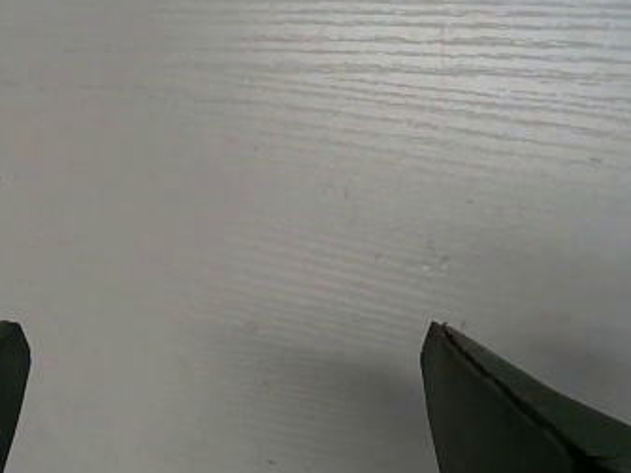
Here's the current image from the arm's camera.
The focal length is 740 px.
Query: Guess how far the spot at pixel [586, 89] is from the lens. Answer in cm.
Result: 24.1
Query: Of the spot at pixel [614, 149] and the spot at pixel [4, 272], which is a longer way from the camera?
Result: spot at pixel [4, 272]
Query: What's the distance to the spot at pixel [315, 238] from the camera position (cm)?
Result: 26.9
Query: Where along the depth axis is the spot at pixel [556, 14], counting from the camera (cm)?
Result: 24.1
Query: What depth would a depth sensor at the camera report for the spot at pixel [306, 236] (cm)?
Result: 27.0
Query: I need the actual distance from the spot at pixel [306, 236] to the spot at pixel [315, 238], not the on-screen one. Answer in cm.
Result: 0.4
